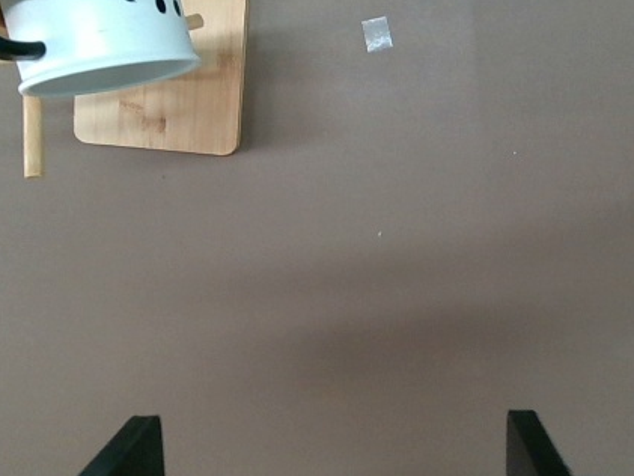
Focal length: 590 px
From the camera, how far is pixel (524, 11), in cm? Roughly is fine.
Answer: ~52 centimeters
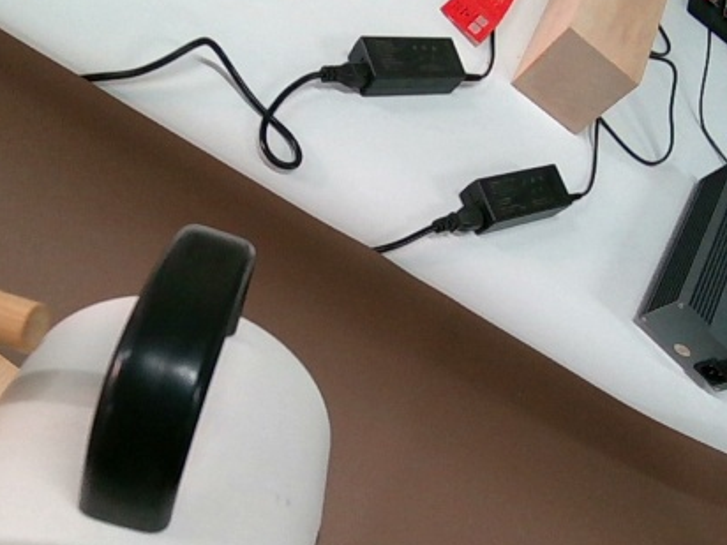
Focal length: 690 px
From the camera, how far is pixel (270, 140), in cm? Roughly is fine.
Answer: ~58 centimeters
